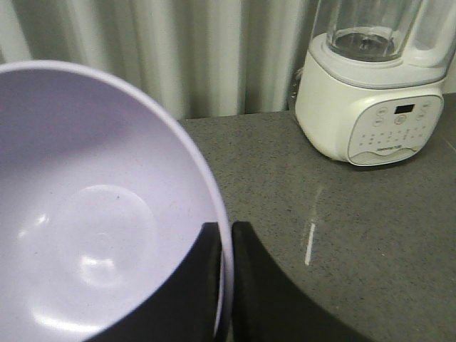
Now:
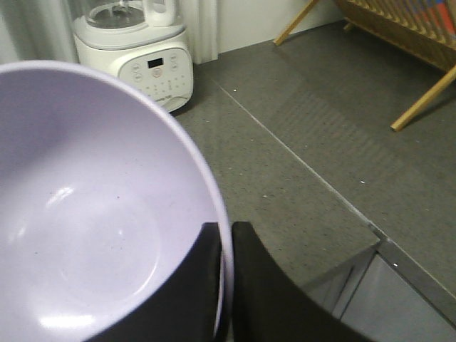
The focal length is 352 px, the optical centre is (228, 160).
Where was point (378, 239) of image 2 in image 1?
out of view
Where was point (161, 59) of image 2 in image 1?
[412, 105]
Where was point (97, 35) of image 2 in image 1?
[346, 66]
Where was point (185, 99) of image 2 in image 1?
[413, 152]
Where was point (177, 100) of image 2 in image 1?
[405, 151]
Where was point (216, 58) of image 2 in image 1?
hidden
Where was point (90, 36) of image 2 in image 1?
[336, 66]
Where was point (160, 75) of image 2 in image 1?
[402, 122]
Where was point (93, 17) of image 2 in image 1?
[335, 40]
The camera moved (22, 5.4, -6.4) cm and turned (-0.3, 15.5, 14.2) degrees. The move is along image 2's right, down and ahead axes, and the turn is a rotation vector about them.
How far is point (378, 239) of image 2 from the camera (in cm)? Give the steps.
In image 1: out of view, so can't triangulate
Depth by eye ≈ 51.7 cm
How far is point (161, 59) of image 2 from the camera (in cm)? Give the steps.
In image 1: (412, 105)
Lens distortion: small
With the camera's turn undone = (412, 105) rotated by (0.3, -15.5, -14.2) degrees = (287, 80)
Disparity in x = 287 - 161 = 126 px
Pixels from centre = 287 - 228 = 59 px
Depth = (focal length · move right - pixels from centre · move ahead) / disparity = (352 · 22 - 59 · (-6.4)) / 126 = (7744 - (-377.6)) / 126 = 8121.6 / 126 = 64.5 cm
